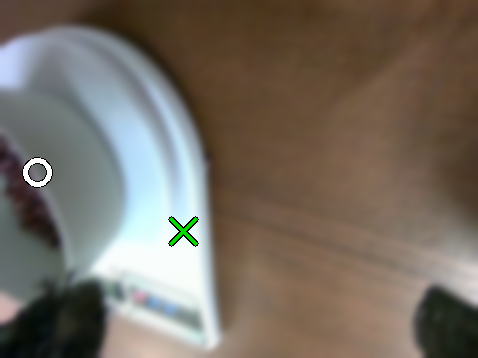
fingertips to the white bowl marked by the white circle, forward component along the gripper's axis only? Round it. 4 centimetres
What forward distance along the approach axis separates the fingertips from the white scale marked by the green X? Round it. 9 centimetres
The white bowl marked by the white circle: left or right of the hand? left
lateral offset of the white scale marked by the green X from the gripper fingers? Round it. left 5 centimetres
